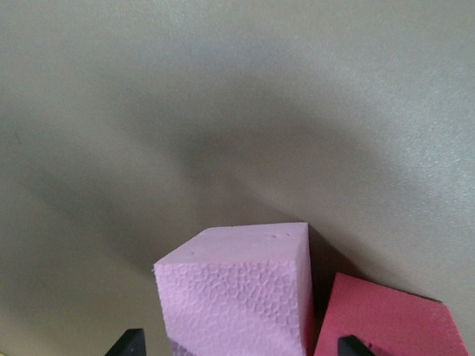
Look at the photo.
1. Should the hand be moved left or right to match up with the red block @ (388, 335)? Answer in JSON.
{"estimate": "right"}
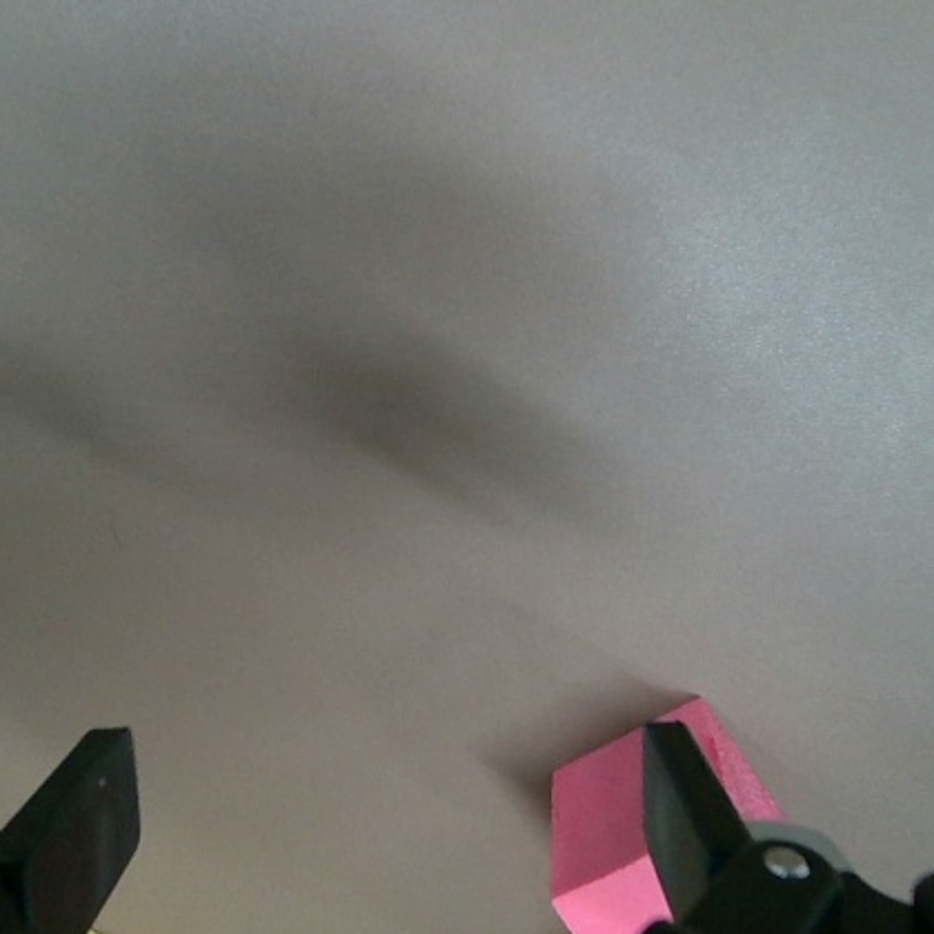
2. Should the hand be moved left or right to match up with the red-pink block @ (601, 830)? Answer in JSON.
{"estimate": "right"}
